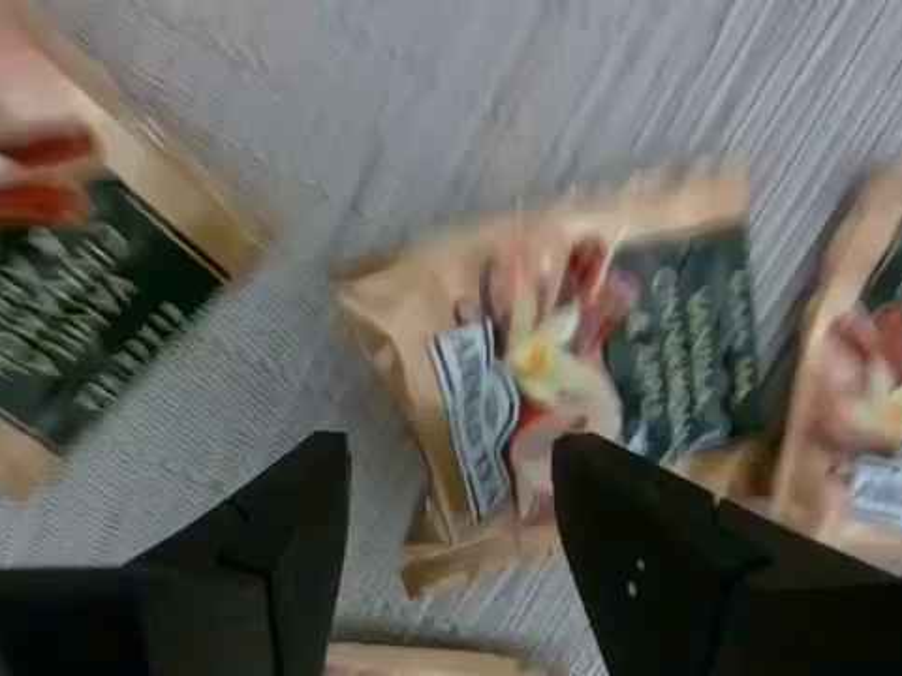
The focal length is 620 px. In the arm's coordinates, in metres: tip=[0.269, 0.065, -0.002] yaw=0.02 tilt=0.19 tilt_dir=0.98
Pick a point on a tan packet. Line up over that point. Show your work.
Tan packet: pixel (19, 243)
Where the gripper would land: (451, 446)
Offset right in the image ≈ -0.069 m
Offset up in the image ≈ 0.035 m
Image right, in the arm's axes = (cos(yaw), sin(yaw)) = (cos(0.02), sin(0.02)) = (1.000, 0.020)
Image up, in the arm's axes = (-sin(yaw), cos(yaw)) = (-0.020, 1.000)
Move = offset right * image right + offset up * image up = -0.069 * (1.000, 0.020) + 0.035 * (-0.020, 1.000) = (-0.070, 0.034) m
Goal = tip + move = (0.269, 0.065) + (-0.070, 0.034) = (0.199, 0.099) m
Length of the move = sqrt((-0.070)^2 + 0.034^2) = 0.078 m
Lined up already (within 0.02 m)? 0.078 >= 0.02, so no
